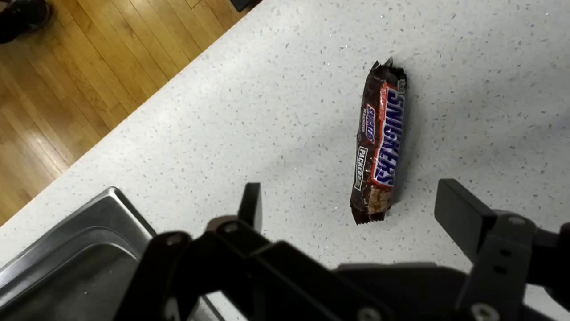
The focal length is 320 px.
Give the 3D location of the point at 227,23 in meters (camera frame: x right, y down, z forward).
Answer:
(-0.215, -0.472, 1.151)

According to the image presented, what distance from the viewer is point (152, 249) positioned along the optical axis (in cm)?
10.4

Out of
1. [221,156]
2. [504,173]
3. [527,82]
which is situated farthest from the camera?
[221,156]

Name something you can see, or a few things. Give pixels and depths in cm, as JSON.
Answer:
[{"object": "speckled white table", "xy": [267, 111], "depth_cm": 28.8}]

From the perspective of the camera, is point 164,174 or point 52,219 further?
point 52,219

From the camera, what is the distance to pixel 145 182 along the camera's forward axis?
0.336 metres

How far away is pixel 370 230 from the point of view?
29.9 cm

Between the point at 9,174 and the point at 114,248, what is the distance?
1.600 metres

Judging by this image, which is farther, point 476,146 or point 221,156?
point 221,156

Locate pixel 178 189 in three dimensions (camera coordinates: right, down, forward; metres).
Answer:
(-0.111, 0.033, 0.329)

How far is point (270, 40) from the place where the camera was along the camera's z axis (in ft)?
0.891

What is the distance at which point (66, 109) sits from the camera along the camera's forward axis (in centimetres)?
137.0

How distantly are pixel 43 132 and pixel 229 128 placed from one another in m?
1.520

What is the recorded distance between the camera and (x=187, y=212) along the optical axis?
335 millimetres

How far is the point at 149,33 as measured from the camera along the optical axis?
1213 mm

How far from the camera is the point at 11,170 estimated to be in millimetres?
1517

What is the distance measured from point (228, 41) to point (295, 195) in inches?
5.86

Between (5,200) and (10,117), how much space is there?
0.431 meters
